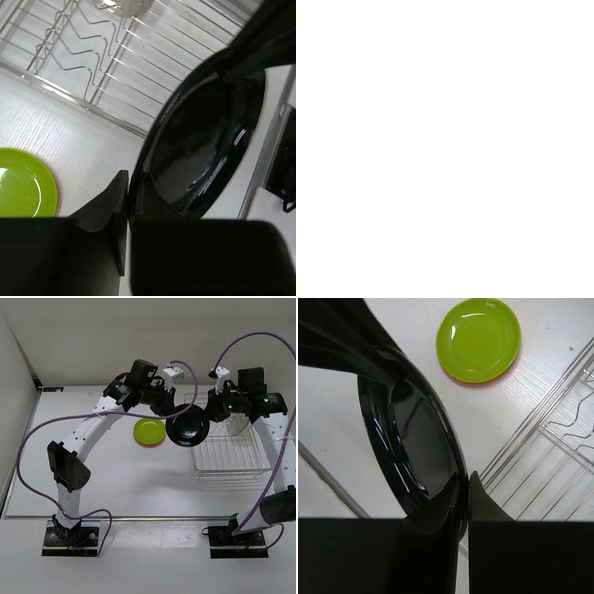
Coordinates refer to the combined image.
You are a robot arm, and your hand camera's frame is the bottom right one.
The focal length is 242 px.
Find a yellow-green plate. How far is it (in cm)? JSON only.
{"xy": [478, 338], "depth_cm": 43.1}
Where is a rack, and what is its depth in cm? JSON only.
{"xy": [588, 421], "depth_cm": 40.0}
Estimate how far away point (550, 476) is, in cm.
41.1
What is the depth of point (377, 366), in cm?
15.0
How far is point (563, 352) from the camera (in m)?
0.410
